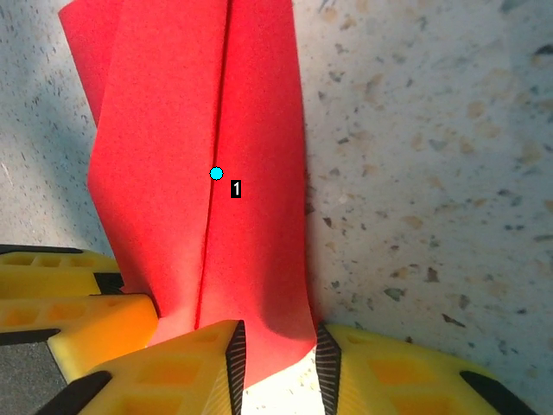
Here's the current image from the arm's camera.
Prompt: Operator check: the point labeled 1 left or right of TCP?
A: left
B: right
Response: A

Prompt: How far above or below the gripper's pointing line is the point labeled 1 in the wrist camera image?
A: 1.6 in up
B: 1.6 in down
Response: A

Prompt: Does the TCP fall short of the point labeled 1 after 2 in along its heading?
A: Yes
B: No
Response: B

